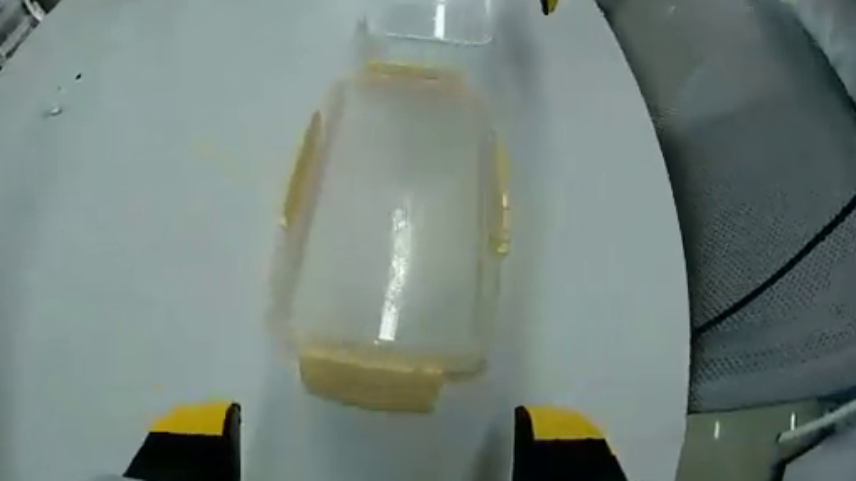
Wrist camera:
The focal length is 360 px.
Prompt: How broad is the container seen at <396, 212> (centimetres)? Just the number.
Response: 11.9

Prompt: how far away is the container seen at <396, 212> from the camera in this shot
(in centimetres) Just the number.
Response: 18.7

